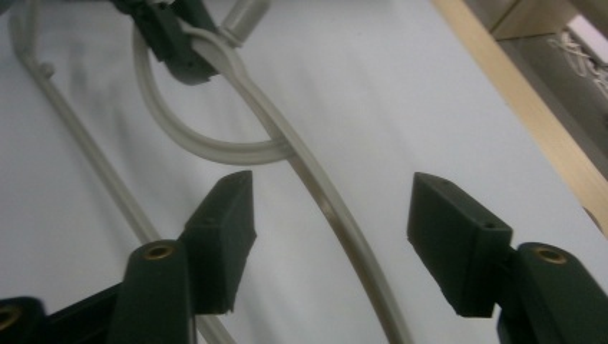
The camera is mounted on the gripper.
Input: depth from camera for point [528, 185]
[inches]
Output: approximately 12.4 inches
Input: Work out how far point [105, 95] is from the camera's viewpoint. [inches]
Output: approximately 10.1 inches
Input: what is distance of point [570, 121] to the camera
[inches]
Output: approximately 57.9 inches
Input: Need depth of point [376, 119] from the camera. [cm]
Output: approximately 30.8 centimetres
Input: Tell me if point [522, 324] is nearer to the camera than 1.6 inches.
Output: no
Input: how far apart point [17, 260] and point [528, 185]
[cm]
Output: approximately 42.4 centimetres
